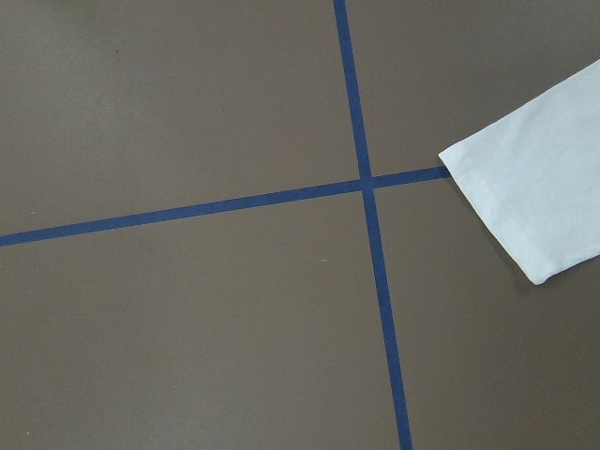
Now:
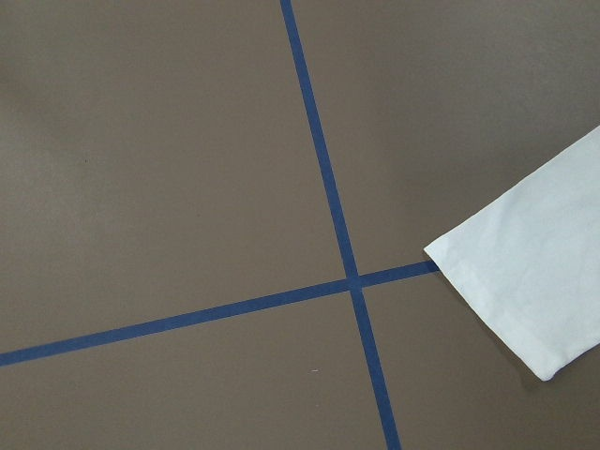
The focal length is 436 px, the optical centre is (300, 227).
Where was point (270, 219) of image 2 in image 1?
[291, 118]
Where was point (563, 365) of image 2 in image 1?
[557, 271]
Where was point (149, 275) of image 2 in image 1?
[176, 165]
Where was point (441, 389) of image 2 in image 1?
[437, 285]
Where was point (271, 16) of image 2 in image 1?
out of view
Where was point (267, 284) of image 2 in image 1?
[285, 180]
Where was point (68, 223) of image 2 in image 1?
[102, 112]
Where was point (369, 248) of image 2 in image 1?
[385, 151]
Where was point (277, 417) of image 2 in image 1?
[287, 297]
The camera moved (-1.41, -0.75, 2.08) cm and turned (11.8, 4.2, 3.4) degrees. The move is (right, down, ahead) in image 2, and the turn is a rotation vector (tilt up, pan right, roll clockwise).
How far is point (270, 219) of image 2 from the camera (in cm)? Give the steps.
In image 1: (291, 118)
Lens distortion: small
With the camera's turn undone = (291, 118) rotated by (-11.8, -4.2, -3.4) degrees = (256, 211)
Shift in x = 256 − 270 = -14 px
Pixels from centre = 256 − 300 = -44 px
Depth = (focal length × move right − pixels from centre × move ahead) / shift = (436 × (-1.41) − (-44) × 2.08) / (-14) = (-614.76 − (-91.52)) / (-14) = -523.24 / (-14) = 37.4 cm
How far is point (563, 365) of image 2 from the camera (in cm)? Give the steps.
In image 1: (557, 271)
Lens distortion: small
With the camera's turn undone = (557, 271) rotated by (-11.8, -4.2, -3.4) degrees = (529, 347)
Shift in x = 529 − 563 = -34 px
Pixels from centre = 529 − 300 = 229 px
Depth = (focal length × move right − pixels from centre × move ahead) / shift = (436 × (-1.41) − 229 × 2.08) / (-34) = (-614.76 − 476.32) / (-34) = -1091.08 / (-34) = 32.1 cm
